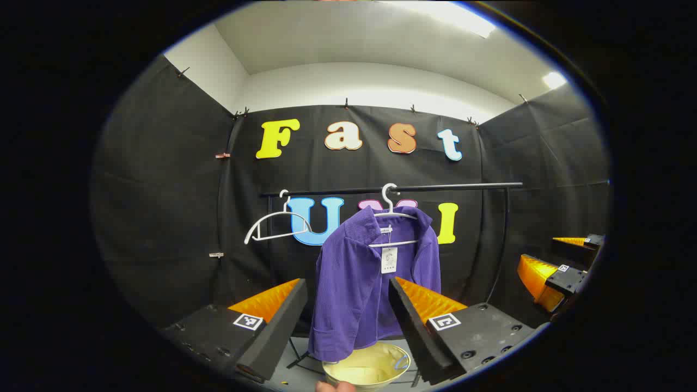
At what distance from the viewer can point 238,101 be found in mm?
1155

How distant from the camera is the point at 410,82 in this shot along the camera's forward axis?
1189 millimetres

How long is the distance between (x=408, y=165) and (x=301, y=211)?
70.2 cm

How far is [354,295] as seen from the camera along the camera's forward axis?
415 millimetres

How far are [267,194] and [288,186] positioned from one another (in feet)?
1.077

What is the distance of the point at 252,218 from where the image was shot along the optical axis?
0.958 metres

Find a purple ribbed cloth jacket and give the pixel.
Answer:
(375, 277)

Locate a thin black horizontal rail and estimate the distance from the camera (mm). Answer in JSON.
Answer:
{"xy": [395, 189], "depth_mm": 489}

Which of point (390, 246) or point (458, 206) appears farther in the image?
point (458, 206)

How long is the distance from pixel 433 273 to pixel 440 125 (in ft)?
3.619

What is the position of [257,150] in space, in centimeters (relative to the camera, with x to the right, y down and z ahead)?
(-60.5, -35.9, 101.2)

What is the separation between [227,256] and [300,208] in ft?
2.116

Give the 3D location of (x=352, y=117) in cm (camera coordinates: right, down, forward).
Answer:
(3.3, -61.8, 107.0)

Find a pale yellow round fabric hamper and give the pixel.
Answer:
[365, 370]

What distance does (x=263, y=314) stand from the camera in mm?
78

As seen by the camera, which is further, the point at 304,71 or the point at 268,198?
the point at 304,71

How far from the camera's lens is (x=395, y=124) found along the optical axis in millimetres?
1045

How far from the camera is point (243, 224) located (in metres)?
0.951

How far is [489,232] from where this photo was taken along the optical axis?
0.858m

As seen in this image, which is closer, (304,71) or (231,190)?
(231,190)
